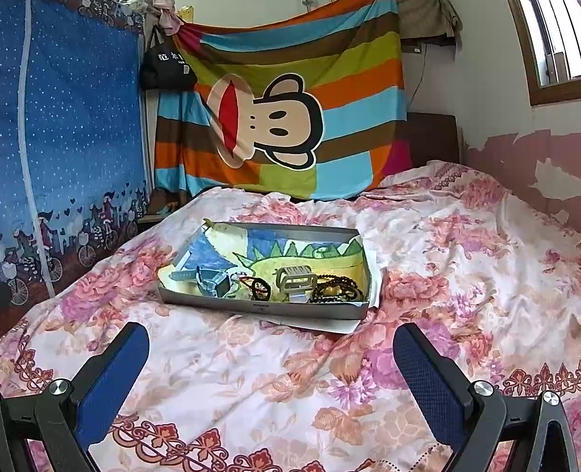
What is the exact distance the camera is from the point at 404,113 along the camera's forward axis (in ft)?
5.17

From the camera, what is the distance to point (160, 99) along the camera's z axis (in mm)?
1497

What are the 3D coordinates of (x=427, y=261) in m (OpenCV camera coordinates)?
(0.307, 0.055, 0.597)

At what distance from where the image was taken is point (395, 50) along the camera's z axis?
4.862 feet

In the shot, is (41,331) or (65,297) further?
(65,297)

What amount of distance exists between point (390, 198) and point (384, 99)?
655mm

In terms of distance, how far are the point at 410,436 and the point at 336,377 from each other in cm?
11.1

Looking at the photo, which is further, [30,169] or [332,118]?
[332,118]

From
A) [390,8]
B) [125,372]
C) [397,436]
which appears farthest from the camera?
[390,8]

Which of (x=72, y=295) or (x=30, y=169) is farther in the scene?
(x=30, y=169)

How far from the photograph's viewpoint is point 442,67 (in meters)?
1.64

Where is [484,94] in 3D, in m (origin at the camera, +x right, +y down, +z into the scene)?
(1.196, -0.853, 1.318)

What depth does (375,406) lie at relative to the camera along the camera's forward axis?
0.26 m

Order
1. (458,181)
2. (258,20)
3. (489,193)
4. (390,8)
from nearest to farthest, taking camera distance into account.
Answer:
(489,193)
(458,181)
(390,8)
(258,20)

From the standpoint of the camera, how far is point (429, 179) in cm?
142.0

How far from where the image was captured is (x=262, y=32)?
1.53m

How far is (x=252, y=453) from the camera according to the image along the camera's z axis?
0.20 meters

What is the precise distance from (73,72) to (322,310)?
4.155 ft

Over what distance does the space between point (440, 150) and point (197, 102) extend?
1.59 m

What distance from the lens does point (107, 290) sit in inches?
19.83

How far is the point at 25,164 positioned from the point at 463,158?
2422 millimetres

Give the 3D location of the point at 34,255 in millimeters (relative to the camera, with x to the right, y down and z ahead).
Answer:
(-871, 62, 707)

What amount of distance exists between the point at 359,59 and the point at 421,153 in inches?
28.26
